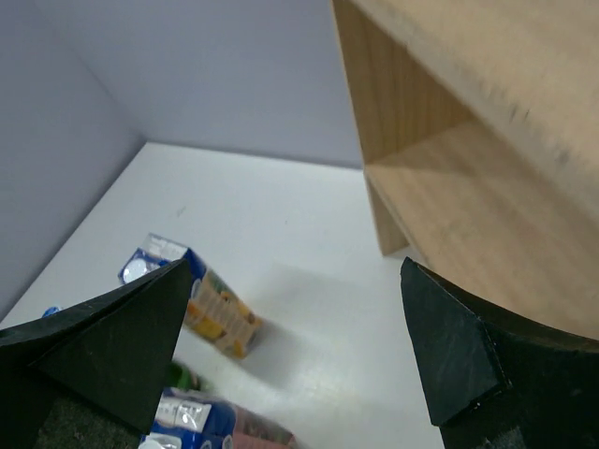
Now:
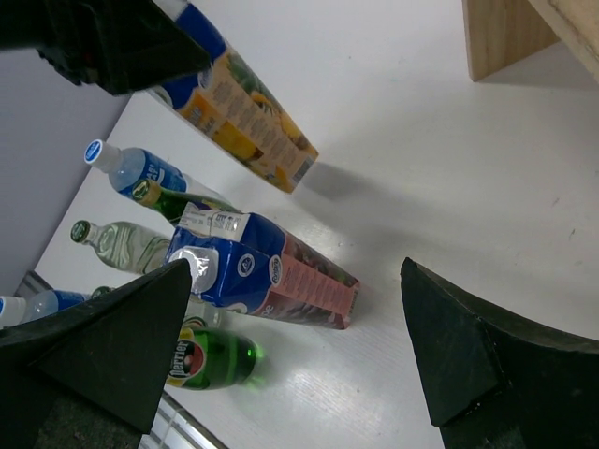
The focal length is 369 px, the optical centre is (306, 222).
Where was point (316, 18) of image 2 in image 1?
[258, 184]
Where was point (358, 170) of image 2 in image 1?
[293, 326]
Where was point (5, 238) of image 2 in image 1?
out of view
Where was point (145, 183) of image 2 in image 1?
hidden
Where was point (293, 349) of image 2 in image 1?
out of view
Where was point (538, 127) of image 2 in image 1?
hidden
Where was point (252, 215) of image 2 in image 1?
[212, 406]
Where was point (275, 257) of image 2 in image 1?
[228, 437]
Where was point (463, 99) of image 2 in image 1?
[376, 270]
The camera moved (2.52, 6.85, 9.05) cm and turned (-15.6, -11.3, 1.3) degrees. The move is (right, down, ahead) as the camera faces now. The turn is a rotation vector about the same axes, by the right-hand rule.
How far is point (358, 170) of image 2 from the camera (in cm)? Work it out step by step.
In image 1: (293, 326)
Lens distortion: small
Without the rotation = (293, 326) rotated by (15.6, 11.3, -1.3) degrees = (367, 223)
Parallax in y = 223 - 170 = 53 px
Pixels from centre = 223 - 222 = 1 px
Depth = (focal length · move down - pixels from centre · move ahead) / parallax = (369 · 6.85 - 1 · 9.05) / 53 = (2527.65 - 9.05) / 53 = 2518.6 / 53 = 47.5 cm
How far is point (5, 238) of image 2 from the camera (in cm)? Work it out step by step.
In image 1: out of view, so can't triangulate
Estimated depth ≈ 69.1 cm
